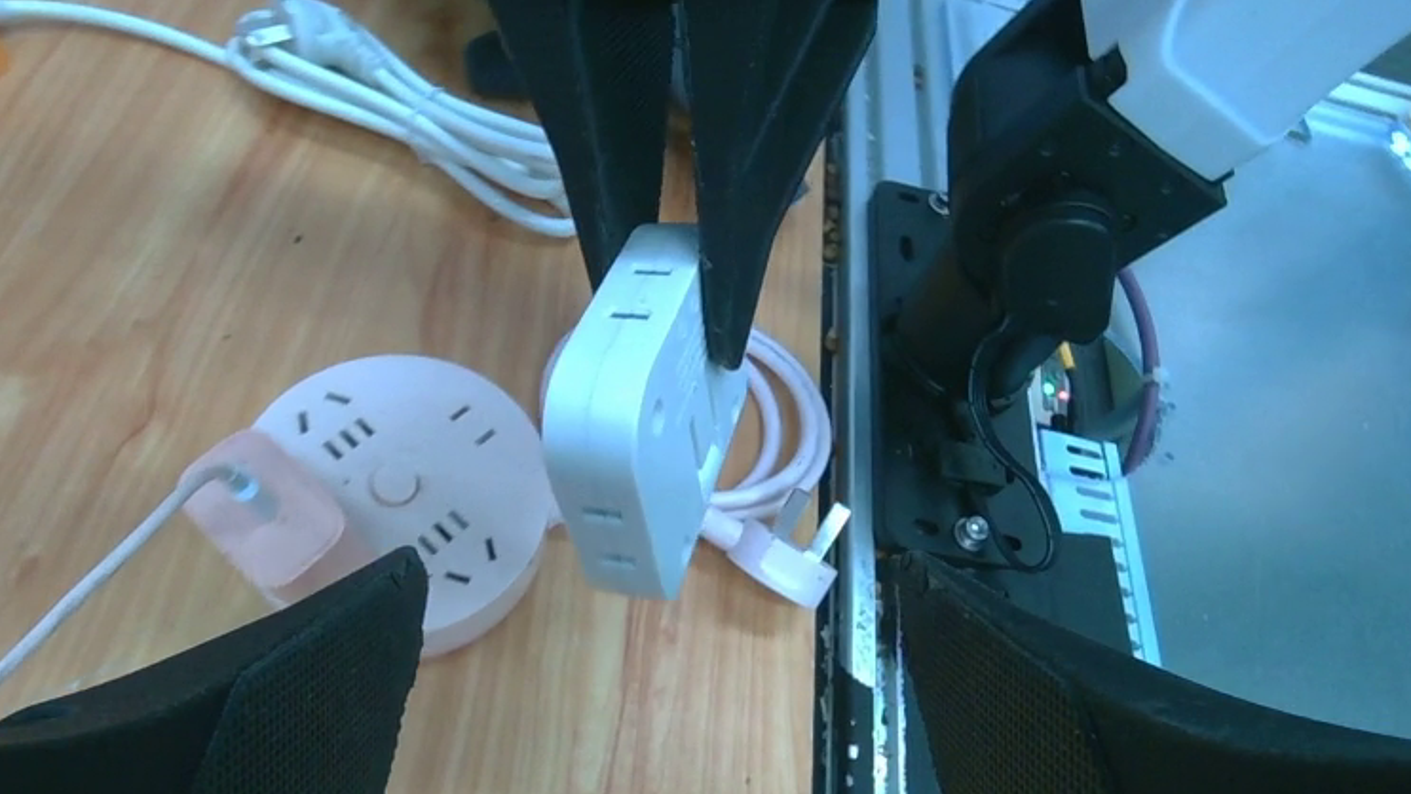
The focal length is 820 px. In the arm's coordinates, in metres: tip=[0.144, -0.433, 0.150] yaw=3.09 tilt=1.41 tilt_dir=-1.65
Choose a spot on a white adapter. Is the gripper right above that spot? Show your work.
White adapter: pixel (642, 399)
Where the gripper would land: (656, 558)
Error right in the image ≈ -0.008 m
Error up in the image ≈ 0.012 m
Image right, in the arm's axes = (cos(yaw), sin(yaw)) = (cos(3.09), sin(3.09)) = (-0.999, 0.052)
Image up, in the arm's axes = (-sin(yaw), cos(yaw)) = (-0.052, -0.999)
Move = error right · image right + error up · image up = -0.008 · (-0.999, 0.052) + 0.012 · (-0.052, -0.999) = (0.007, -0.012) m
Target = tip + move = (0.144, -0.433) + (0.007, -0.012) = (0.151, -0.445) m
Distance to move = √(0.007² + (-0.012)²) = 0.014 m
Lined up (within 0.02 m)? 0.014 < 0.02, so yes
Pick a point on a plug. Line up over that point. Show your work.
Plug: pixel (789, 567)
Where the gripper would land: (656, 558)
Error right in the image ≈ 0.061 m
Error up in the image ≈ 0.047 m
Image right, in the arm's axes = (cos(yaw), sin(yaw)) = (cos(3.09), sin(3.09)) = (-0.999, 0.052)
Image up, in the arm's axes = (-sin(yaw), cos(yaw)) = (-0.052, -0.999)
Move = error right · image right + error up · image up = 0.061 · (-0.999, 0.052) + 0.047 · (-0.052, -0.999) = (-0.063, -0.044) m
Target = tip + move = (0.144, -0.433) + (-0.063, -0.044) = (0.081, -0.477) m
Distance to move = √((-0.063)² + (-0.044)²) = 0.077 m
Lined up already (within 0.02 m)? 0.077 ≥ 0.02, so no
